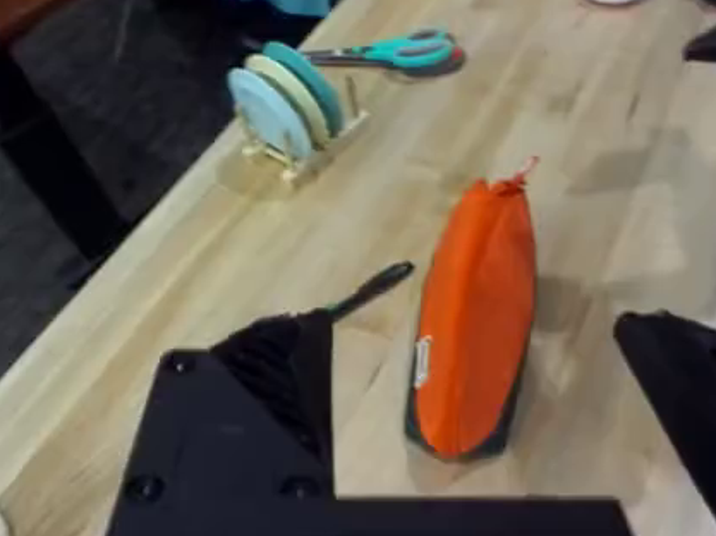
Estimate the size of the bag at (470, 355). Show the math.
Real size ≈ 22.1 cm
Edges: (456, 457), (495, 184)
Size in the image = √((495 - 456)² + (457 - 184)²) = 276 px
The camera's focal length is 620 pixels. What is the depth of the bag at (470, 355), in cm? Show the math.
Distance from the camera = focal length × real size / size in the image = 620 × 22.1 / 276 = 49.6 cm
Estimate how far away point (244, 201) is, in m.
0.670
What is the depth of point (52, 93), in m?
2.425
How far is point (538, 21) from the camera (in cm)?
77.8
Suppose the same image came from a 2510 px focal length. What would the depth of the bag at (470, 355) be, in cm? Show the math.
Distance from the camera = focal length × real size / size in the image = 2510 × 22.1 / 276 = 201.0 cm
